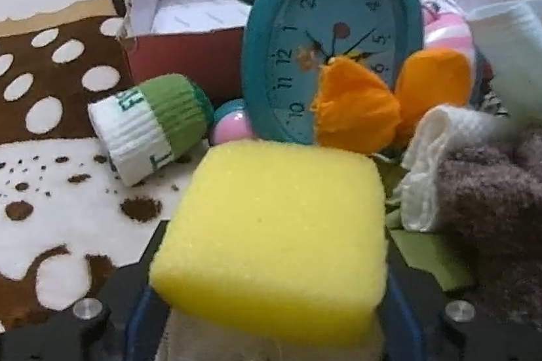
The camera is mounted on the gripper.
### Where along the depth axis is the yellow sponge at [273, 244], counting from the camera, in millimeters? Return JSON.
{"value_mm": 93}

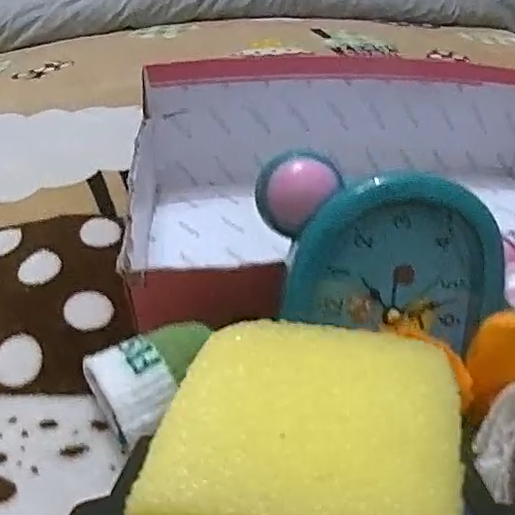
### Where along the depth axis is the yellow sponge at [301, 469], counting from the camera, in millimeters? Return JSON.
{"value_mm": 94}

